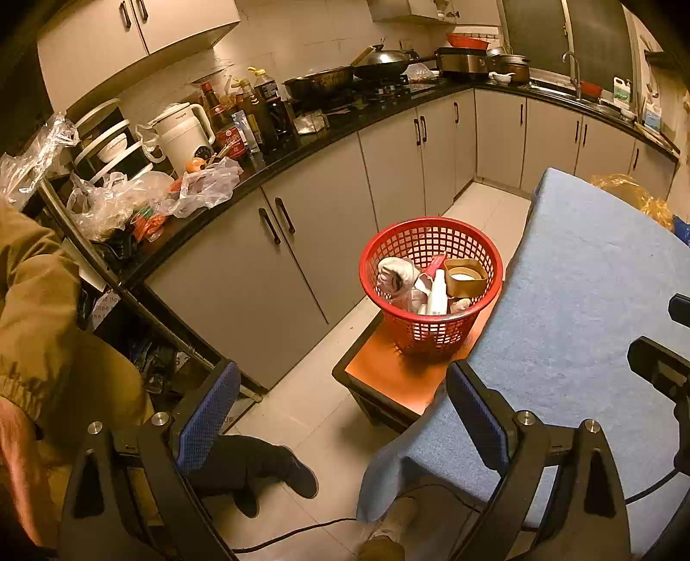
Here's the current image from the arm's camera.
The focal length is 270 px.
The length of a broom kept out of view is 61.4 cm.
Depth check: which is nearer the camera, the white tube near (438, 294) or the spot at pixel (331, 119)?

white tube near (438, 294)

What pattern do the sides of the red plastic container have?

A grid of small holes

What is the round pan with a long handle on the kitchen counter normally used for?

It is normally used for cooking or frying food.

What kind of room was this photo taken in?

It was taken in a kitchen.

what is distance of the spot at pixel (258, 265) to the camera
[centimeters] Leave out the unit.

74

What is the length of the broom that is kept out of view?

61.4 cm

